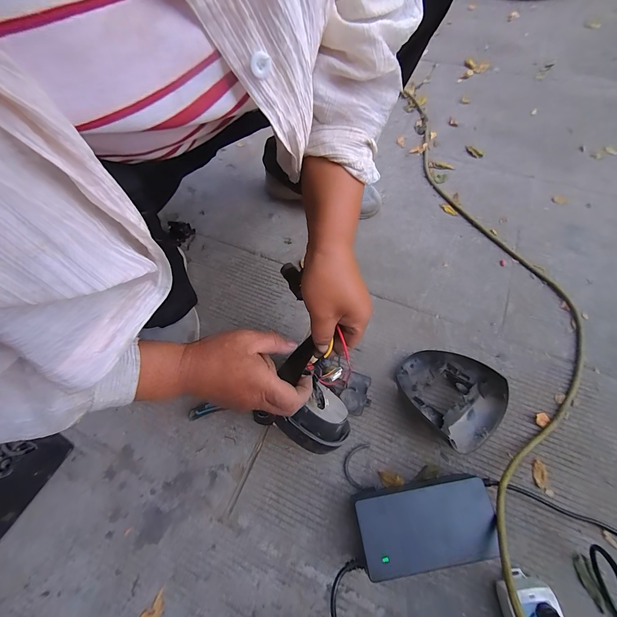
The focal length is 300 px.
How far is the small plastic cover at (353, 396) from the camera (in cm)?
44.1
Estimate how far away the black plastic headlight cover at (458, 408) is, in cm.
42.8
